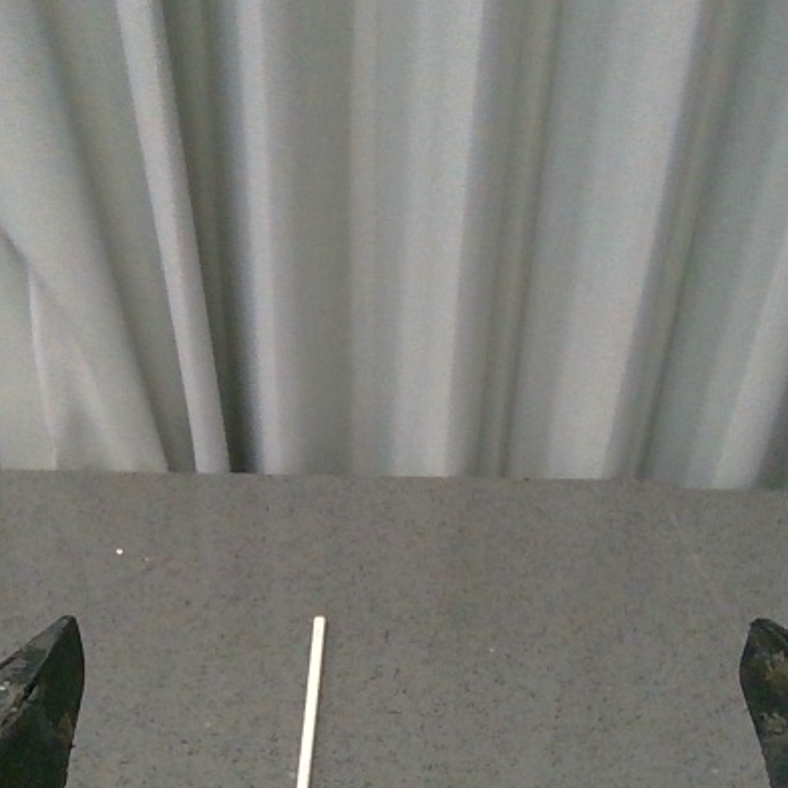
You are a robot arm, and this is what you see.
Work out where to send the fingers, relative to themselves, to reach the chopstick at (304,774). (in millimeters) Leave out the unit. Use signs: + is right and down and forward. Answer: (-23, +284, +205)
